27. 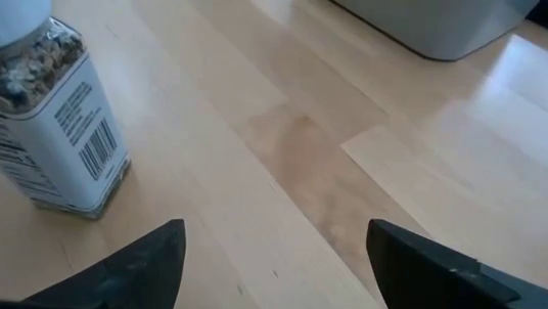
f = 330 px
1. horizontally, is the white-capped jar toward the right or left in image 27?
Left
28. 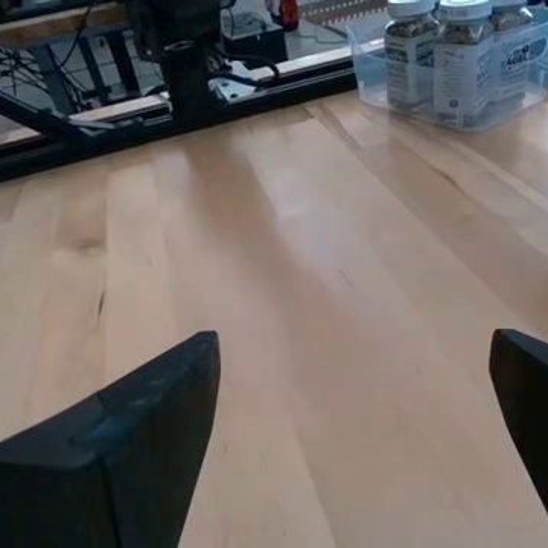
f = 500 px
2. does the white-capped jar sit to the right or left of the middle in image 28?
Right
